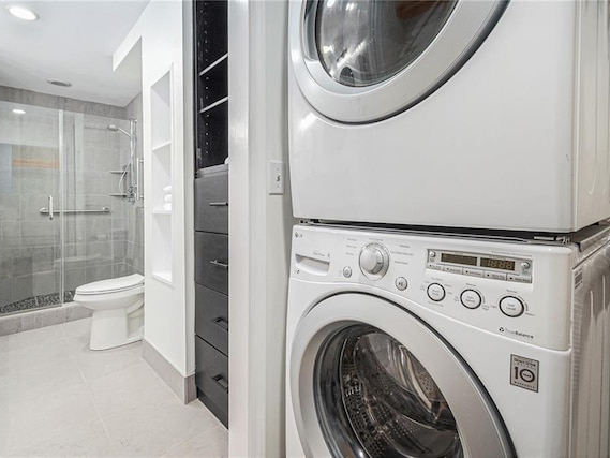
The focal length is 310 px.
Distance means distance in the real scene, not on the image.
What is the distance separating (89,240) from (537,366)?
12.8ft

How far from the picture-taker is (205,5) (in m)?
1.60

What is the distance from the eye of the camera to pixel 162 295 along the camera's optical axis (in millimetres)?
1894

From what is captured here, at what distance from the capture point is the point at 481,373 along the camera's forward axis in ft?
1.69

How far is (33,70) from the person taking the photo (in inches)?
110

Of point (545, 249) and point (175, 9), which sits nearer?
point (545, 249)

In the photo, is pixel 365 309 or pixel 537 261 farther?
pixel 365 309

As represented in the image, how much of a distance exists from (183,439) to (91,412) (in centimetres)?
56

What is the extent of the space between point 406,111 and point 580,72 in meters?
0.25

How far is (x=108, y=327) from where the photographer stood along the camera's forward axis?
230 cm

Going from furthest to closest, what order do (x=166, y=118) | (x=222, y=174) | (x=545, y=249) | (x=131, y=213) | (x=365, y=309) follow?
1. (x=131, y=213)
2. (x=166, y=118)
3. (x=222, y=174)
4. (x=365, y=309)
5. (x=545, y=249)

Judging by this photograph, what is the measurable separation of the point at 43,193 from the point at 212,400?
9.20 feet

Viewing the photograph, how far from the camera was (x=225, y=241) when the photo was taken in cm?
141

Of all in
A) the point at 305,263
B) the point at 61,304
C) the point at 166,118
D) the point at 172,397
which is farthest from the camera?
the point at 61,304

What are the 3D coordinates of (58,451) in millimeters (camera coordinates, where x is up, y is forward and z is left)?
(-948, 1319, 1055)

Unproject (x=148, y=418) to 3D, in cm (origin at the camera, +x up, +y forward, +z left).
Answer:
(-94, 153, 77)

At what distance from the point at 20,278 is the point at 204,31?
2891 mm

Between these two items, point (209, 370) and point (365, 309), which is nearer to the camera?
point (365, 309)

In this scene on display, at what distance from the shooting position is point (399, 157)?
0.63m

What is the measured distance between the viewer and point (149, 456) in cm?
130

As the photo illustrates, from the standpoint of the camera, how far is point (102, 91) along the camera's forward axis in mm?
3305

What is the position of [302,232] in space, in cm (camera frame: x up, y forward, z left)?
(-1, 83, 1)

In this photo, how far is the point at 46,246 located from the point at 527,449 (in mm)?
3834
